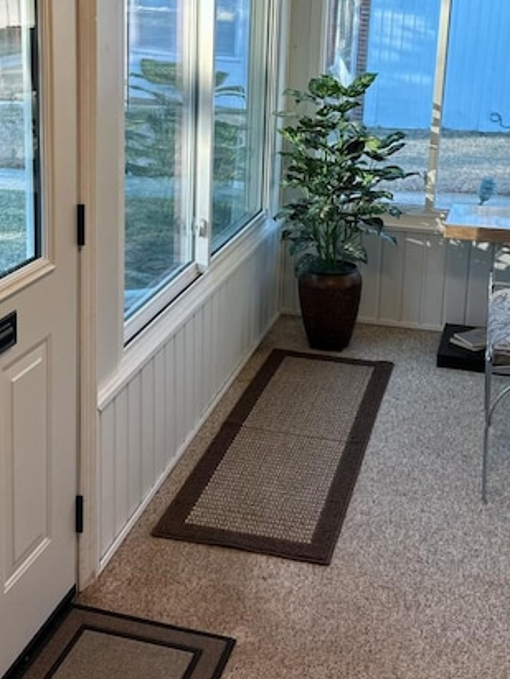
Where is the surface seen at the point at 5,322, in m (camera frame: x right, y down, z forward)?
(-0.56, -0.04, 2.22)

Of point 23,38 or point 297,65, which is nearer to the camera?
point 23,38

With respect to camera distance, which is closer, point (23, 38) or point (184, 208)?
point (23, 38)

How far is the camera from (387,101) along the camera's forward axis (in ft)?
15.3

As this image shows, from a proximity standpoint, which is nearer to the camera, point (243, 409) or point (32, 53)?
point (32, 53)

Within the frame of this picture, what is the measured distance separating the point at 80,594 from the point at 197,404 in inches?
40.6

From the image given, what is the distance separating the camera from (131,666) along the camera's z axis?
8.45 ft

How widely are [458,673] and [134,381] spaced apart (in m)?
1.19

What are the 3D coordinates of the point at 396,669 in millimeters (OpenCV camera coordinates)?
(356, 820, 2604)

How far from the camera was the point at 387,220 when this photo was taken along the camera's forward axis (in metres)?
4.79

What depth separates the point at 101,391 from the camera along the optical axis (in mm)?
2783

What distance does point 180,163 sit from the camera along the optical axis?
341 centimetres

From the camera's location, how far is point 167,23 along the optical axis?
308cm

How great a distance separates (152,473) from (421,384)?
1.44m

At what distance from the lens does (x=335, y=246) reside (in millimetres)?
4455

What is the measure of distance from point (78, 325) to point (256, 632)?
0.94 meters

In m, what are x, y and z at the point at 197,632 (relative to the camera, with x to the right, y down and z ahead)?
(-0.15, 0.76, 2.71)

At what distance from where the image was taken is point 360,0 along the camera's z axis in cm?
453

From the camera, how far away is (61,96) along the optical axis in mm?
2312

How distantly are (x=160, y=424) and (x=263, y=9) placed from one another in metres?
1.96

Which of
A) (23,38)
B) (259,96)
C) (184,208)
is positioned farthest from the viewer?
(259,96)

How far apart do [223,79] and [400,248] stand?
4.80 feet

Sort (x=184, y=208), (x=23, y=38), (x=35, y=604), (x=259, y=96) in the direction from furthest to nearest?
(x=259, y=96), (x=184, y=208), (x=35, y=604), (x=23, y=38)
